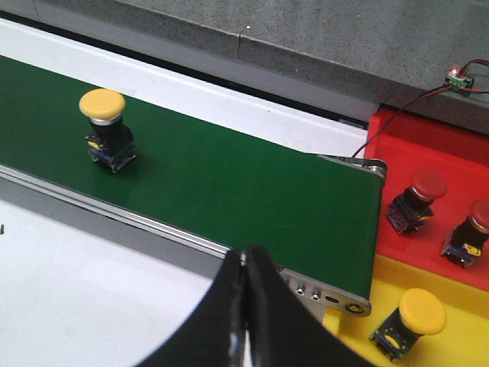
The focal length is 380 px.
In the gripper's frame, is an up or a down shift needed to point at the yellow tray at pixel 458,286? Down.
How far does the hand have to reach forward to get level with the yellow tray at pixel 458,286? Around 22.1 cm.
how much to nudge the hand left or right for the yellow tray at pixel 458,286 Right 21.2 cm.
